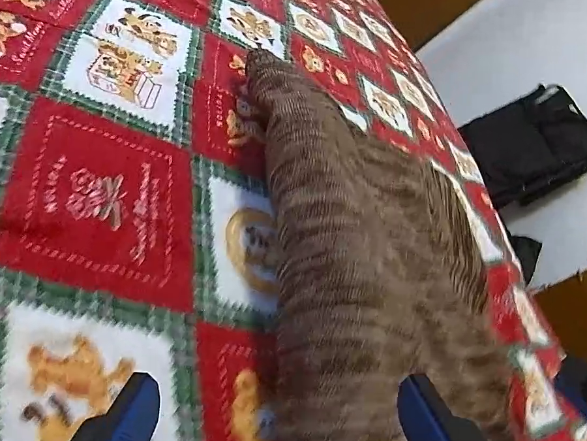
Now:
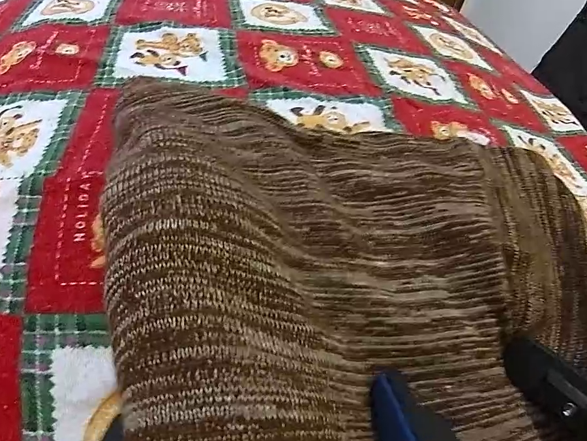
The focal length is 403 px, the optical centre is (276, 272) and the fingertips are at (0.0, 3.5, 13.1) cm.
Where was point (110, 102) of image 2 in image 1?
[222, 47]
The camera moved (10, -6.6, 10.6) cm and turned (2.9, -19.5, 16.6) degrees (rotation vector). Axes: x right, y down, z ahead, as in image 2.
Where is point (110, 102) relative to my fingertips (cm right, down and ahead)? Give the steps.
In image 1: (222, 47)
Lens distortion: significant, but it mostly cancels in the depth
Corrected for the turn = (222, 47) rotated by (-2.9, 19.5, -16.6) degrees = (301, 80)
Shift in x = 301 - 110 = 191 px
Pixels from centre = 301 - 276 = 25 px
Depth = (focal length * move right - pixels from centre * move ahead) / shift = (403 * 10 - 25 * 10.6) / 191 = (4030 - 265) / 191 = 3765 / 191 = 19.7 cm
Right of the camera ~ -9.3 cm
Down from the camera ~ -9.5 cm
From the fingertips = (right, down, depth) - fingertips = (-9.3, -9.5, 19.7) - (0.0, 3.5, 13.1) = (-9.3, -13.0, 6.6) cm
Would the fingertips close on that exact spot? no
